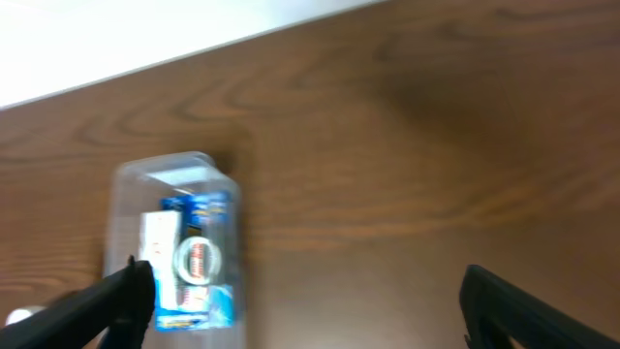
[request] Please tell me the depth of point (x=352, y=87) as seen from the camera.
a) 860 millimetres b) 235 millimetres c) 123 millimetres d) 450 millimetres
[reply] d
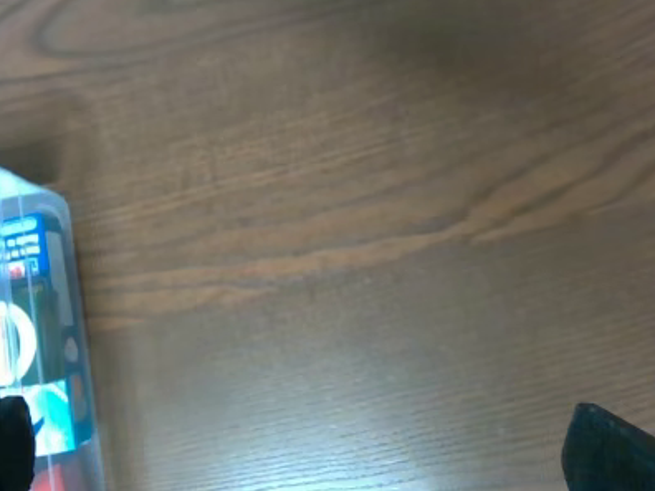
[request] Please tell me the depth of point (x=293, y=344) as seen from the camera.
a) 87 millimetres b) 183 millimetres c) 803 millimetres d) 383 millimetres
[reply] d
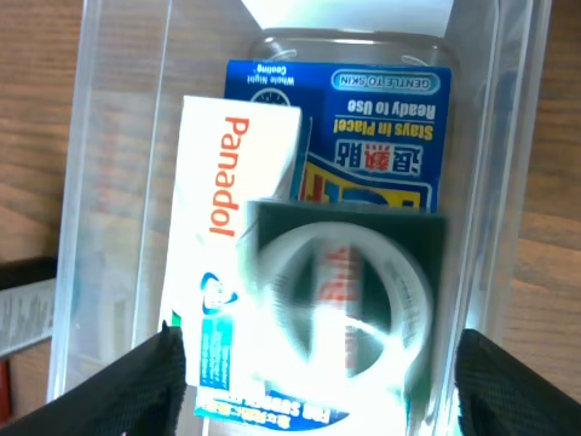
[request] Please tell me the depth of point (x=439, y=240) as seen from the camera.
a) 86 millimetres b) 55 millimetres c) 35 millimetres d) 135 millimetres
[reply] d
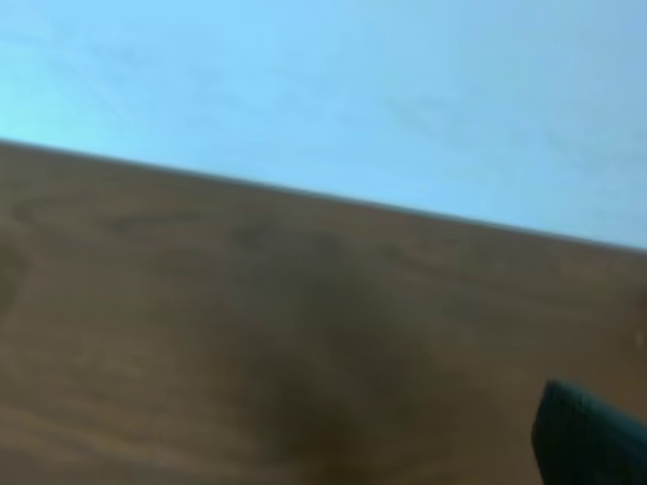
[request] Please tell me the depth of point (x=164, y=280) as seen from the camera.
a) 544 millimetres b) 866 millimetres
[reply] a
